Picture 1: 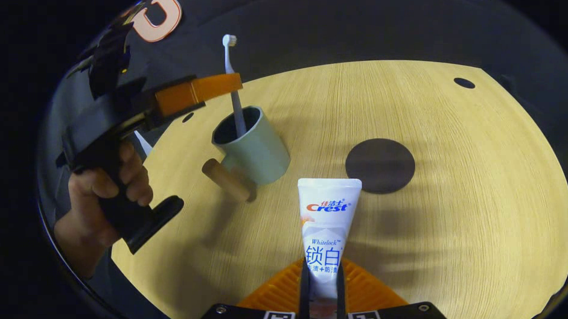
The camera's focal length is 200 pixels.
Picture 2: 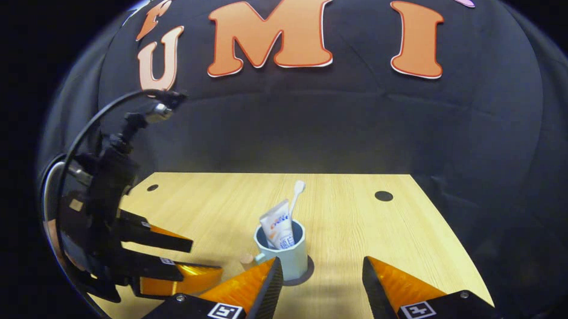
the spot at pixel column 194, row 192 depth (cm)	60.7
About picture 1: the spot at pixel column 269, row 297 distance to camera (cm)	8.5
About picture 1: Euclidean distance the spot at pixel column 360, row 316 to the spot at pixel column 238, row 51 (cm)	74.7
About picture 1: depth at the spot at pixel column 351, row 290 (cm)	8.6
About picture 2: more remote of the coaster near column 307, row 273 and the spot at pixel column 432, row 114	spot at pixel column 432, row 114
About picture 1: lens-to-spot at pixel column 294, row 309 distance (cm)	7.4
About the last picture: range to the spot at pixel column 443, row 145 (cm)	48.4
